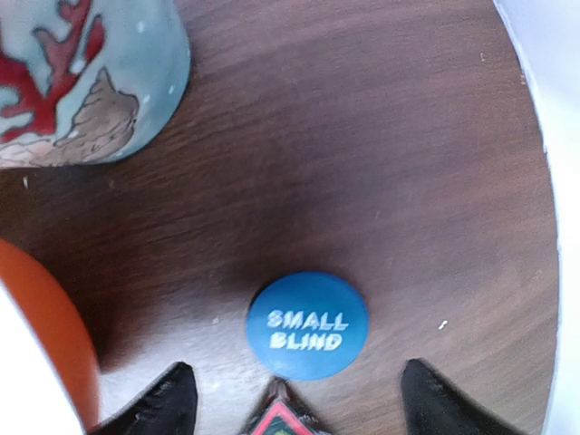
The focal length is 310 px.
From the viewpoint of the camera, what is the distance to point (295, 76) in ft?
0.36

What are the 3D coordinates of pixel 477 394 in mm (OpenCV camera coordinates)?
(101, 99, 129)

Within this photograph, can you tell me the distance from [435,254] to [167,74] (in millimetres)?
121

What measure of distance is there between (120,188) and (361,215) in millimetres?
96

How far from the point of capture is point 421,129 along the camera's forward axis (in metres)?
0.11

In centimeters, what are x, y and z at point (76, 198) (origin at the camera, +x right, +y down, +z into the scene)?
(-9.4, -0.7, 10.9)

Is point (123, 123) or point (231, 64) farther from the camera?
point (231, 64)

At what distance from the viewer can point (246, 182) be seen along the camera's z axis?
0.11 meters

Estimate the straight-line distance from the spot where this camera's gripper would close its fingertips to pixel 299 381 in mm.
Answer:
35

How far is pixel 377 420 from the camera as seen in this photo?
4.97 inches

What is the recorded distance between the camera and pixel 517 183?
0.12 meters

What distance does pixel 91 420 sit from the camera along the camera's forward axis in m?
0.07

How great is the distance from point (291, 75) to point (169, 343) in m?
0.12

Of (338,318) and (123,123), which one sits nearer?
(123,123)

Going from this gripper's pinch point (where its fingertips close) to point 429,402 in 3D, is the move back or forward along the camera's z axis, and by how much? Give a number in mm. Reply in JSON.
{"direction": "back", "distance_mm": 22}

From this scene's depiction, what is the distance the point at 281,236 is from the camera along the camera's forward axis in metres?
0.12

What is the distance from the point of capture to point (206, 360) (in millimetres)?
119

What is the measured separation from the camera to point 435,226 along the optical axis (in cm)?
11.7

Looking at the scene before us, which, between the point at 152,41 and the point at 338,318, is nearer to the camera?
the point at 152,41

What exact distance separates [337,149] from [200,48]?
68mm

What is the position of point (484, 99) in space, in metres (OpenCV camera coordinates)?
(0.085, -0.052, 0.113)

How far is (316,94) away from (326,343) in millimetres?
96

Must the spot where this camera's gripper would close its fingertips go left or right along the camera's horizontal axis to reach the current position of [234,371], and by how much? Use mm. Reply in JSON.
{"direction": "left", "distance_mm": 28}

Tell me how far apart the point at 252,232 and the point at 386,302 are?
0.201 ft

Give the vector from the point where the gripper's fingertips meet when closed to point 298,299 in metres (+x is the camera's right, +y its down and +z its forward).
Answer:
(0.000, -0.023, 0.021)
